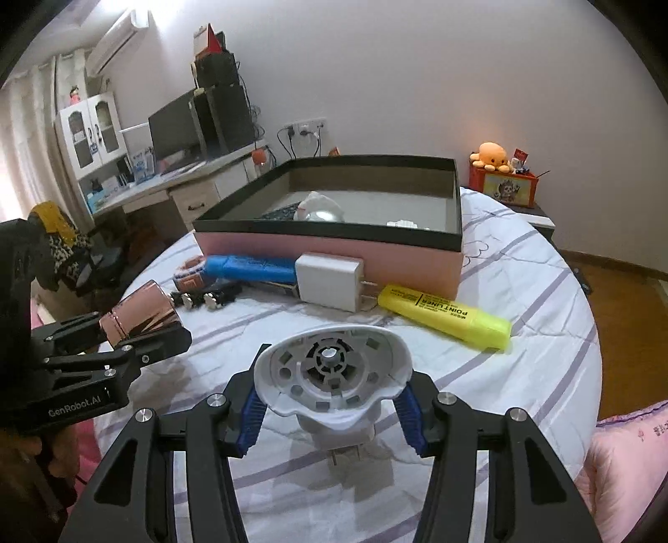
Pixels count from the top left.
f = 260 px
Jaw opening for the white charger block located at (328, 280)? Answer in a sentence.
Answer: For the white charger block located at (328, 280), the width is 0.051 m.
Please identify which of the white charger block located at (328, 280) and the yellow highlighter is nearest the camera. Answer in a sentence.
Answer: For the white charger block located at (328, 280) versus the yellow highlighter, closer to the camera is the yellow highlighter.
